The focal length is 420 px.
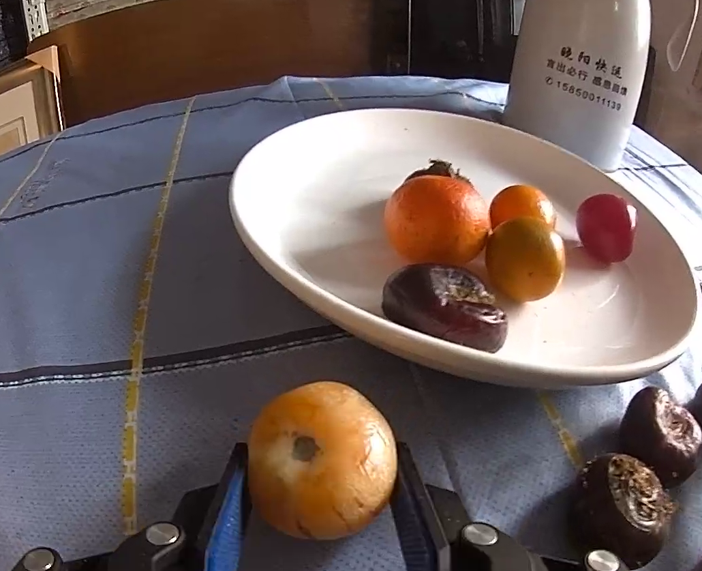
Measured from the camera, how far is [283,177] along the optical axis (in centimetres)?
23.1

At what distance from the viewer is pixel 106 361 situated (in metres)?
0.153

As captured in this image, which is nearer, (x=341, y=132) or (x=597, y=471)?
(x=597, y=471)

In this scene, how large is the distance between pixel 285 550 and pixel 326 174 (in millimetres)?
210

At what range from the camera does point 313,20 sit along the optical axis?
0.910 meters

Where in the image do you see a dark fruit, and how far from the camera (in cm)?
(446, 306), 14.4 cm

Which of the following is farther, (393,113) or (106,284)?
(393,113)

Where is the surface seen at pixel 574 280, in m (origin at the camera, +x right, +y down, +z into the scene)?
(0.120, -0.006, 0.202)

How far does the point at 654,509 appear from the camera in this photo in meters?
0.094

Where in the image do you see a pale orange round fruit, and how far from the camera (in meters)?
(323,460), 0.092 meters

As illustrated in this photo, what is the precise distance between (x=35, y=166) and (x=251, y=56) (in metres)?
0.751

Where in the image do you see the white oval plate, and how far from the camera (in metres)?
[299, 224], 0.212 metres

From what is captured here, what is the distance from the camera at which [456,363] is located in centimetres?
11.9

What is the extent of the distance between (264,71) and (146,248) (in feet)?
2.986

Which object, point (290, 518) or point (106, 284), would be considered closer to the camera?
point (290, 518)

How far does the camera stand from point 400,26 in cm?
97.3

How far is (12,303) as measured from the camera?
0.176m

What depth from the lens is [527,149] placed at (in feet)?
0.967

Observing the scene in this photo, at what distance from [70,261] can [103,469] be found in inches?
5.54

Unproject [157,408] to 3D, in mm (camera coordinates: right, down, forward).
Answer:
(-72, 44, 138)

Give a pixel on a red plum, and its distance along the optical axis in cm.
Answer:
[606,228], 20.1 cm
